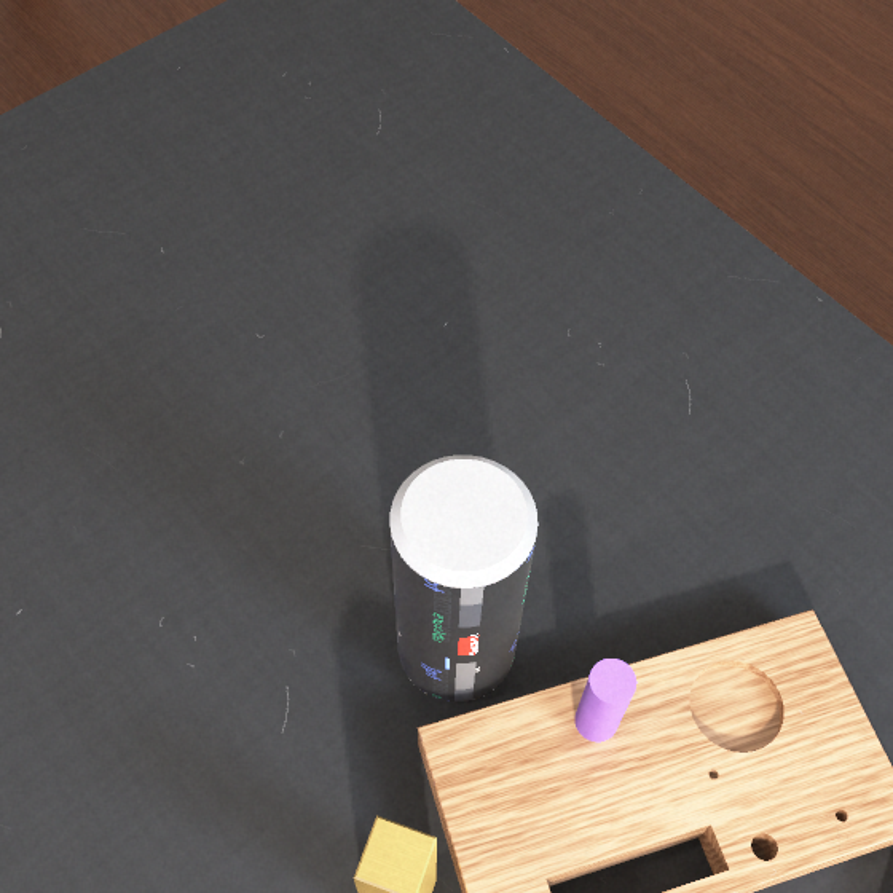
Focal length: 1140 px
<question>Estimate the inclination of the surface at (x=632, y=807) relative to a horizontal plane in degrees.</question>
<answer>0°</answer>
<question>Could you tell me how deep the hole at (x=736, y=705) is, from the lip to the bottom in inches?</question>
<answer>0.3 inches</answer>
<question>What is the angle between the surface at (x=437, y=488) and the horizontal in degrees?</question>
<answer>0°</answer>
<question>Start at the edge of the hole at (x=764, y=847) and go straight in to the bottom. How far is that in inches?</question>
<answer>0.7 inches</answer>
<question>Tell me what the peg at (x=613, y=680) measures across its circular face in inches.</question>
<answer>0.7 inches</answer>
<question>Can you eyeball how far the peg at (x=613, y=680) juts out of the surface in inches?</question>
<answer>2.0 inches</answer>
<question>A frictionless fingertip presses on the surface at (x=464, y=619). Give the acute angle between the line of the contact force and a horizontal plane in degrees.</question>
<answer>0°</answer>
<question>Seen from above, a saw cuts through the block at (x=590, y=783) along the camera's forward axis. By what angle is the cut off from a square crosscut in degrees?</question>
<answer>17°</answer>
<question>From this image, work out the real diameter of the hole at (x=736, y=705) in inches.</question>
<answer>1.6 inches</answer>
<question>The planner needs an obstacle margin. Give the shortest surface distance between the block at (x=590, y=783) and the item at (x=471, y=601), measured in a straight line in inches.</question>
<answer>0.4 inches</answer>
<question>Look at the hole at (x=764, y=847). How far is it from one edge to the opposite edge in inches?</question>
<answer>0.4 inches</answer>
